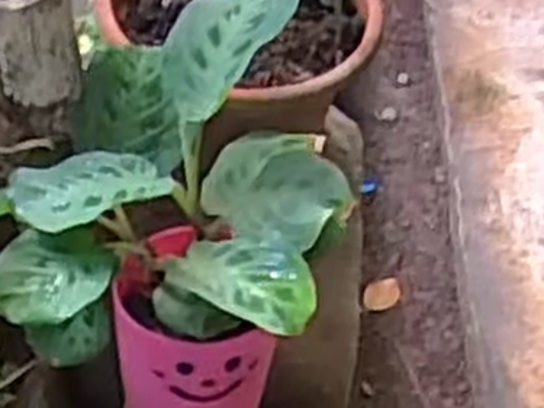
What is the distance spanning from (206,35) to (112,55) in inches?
2.57

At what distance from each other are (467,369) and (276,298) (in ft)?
3.289

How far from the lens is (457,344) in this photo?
158.0 centimetres

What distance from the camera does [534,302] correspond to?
1588mm

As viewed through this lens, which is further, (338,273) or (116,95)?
(338,273)

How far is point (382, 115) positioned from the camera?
189.6cm

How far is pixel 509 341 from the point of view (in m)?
1.544

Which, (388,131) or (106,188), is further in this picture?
(388,131)

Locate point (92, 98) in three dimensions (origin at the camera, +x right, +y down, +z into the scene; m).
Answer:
(-0.103, -0.061, 0.635)

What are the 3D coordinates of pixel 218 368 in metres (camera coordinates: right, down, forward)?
(-0.034, 0.103, 0.700)

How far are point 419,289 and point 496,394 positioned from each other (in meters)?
0.216

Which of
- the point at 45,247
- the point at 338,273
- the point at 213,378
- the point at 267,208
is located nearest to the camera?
the point at 45,247

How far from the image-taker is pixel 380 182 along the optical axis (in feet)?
5.930

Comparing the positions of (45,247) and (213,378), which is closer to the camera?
(45,247)

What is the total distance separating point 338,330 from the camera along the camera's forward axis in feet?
3.236

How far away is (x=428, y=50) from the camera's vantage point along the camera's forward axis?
199.4 centimetres

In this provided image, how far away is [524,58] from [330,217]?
1.439m

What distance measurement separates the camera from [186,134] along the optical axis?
0.615 m

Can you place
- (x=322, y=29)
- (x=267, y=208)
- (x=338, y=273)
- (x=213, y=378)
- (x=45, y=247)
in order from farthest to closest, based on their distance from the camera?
(x=338, y=273) → (x=322, y=29) → (x=213, y=378) → (x=267, y=208) → (x=45, y=247)

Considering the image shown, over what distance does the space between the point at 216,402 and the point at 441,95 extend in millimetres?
1246

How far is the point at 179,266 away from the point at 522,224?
3.827 feet

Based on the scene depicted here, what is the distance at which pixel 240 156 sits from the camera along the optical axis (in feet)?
2.305

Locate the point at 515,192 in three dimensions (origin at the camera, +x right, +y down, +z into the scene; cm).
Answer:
(39.1, -1.8, 173.9)
